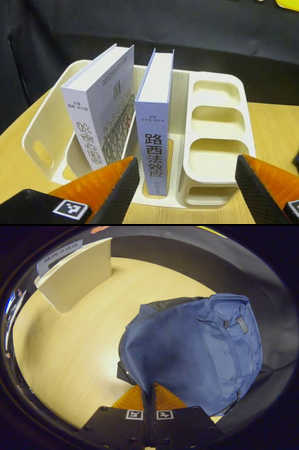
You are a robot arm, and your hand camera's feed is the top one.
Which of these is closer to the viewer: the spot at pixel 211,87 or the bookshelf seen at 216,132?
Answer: the bookshelf seen at 216,132
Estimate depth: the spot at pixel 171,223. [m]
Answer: approx. 0.260 m
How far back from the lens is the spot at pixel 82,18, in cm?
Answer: approx. 47.8 cm
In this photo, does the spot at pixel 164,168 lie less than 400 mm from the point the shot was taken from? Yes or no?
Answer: yes
